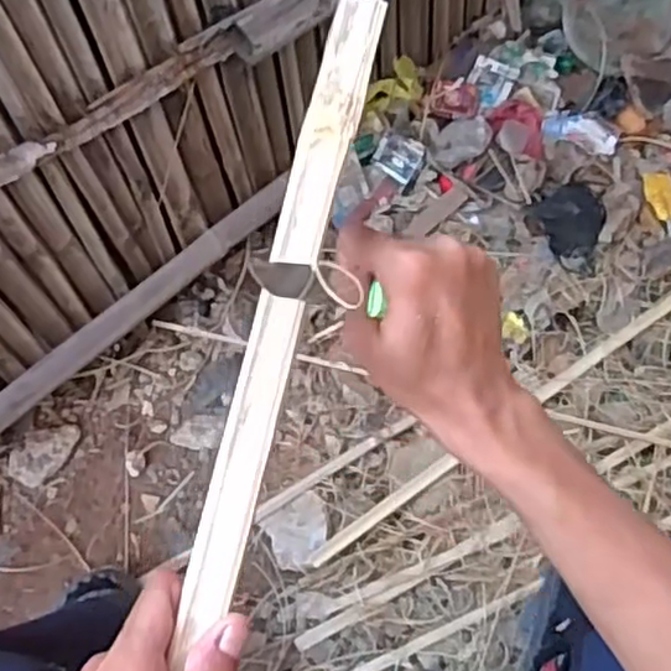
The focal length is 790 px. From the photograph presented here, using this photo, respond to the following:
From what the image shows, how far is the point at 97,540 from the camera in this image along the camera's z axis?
1121mm

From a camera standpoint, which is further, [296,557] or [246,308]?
[246,308]

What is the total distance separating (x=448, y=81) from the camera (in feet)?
4.485

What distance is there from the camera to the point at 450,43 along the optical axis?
1.434 metres

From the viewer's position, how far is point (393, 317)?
405 millimetres

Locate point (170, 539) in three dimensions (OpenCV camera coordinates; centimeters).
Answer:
(-23.2, 28.5, 110.6)

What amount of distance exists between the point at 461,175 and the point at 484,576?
2.085ft

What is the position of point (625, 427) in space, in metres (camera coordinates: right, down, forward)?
(0.390, 0.124, 1.065)

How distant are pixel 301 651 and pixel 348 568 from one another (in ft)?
0.381

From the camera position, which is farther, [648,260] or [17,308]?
[648,260]

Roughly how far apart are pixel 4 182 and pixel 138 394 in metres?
0.407

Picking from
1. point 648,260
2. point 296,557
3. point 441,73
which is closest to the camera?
point 296,557

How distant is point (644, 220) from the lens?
4.003 ft

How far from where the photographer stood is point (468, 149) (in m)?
1.295

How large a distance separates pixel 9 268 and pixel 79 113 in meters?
0.229

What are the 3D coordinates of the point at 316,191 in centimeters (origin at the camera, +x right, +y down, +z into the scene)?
(-0.9, -6.9, 37.6)

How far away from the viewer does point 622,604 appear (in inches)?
15.75

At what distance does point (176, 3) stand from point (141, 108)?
0.134m

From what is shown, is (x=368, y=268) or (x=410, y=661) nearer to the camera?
(x=368, y=268)

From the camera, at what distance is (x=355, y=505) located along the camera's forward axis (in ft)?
3.516

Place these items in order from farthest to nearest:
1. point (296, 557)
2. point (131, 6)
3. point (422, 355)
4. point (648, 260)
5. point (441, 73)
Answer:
point (441, 73) → point (648, 260) → point (296, 557) → point (131, 6) → point (422, 355)

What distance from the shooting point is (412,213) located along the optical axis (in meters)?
1.285

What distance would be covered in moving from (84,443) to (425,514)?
1.712ft
